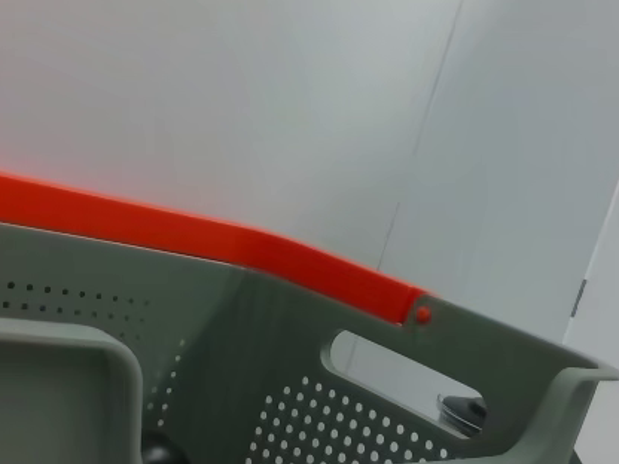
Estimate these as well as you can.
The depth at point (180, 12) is 498 millimeters.
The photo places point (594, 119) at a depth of 889 millimeters.
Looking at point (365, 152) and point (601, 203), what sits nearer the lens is point (365, 152).
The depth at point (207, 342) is 537 millimeters.
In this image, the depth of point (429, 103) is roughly 680 millimeters.
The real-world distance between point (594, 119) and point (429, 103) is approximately 280 millimeters.
